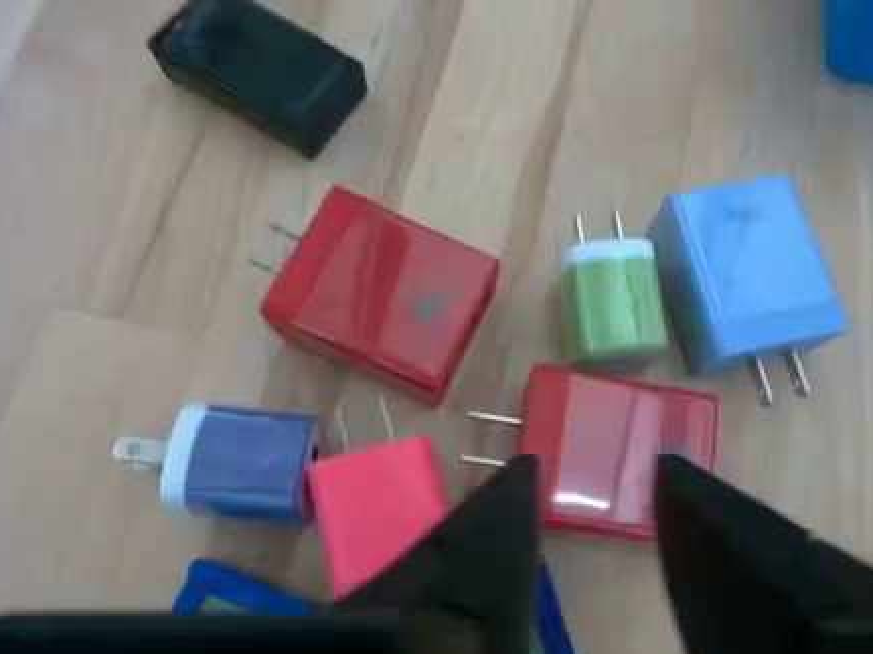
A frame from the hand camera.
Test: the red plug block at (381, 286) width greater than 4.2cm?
yep

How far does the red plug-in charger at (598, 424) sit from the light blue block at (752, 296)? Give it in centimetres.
6.2cm

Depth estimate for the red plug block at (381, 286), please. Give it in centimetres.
18.3cm

